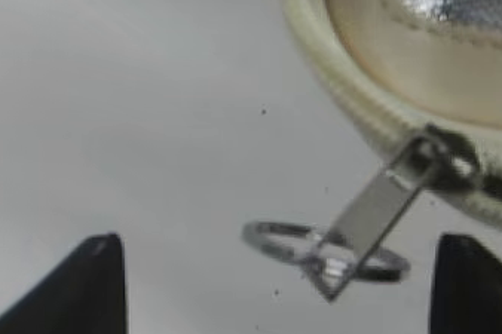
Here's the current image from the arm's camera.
Q: In this image, how far are the gripper's fingertips from the zipper track at [388, 119] (mm)?
A: 38 mm
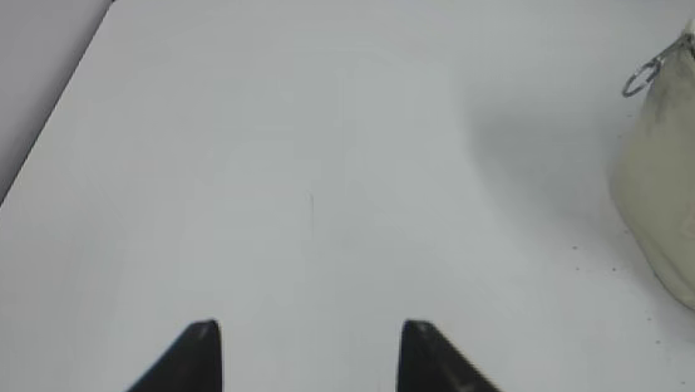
Q: In this image, how far are the gripper's fingertips from the bag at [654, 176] (mm)?
A: 377 mm
